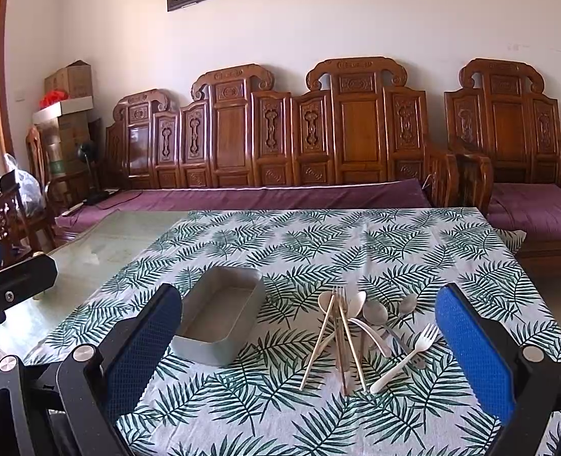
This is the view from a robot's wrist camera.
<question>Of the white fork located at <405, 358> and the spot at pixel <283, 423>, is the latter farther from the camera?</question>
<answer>No</answer>
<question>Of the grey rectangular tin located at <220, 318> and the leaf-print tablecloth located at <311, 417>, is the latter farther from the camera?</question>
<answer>No</answer>
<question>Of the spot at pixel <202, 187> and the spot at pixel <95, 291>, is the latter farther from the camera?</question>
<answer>No</answer>
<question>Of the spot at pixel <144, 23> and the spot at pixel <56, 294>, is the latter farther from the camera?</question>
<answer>No</answer>
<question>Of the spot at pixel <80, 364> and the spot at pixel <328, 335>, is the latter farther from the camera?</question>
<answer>Yes</answer>
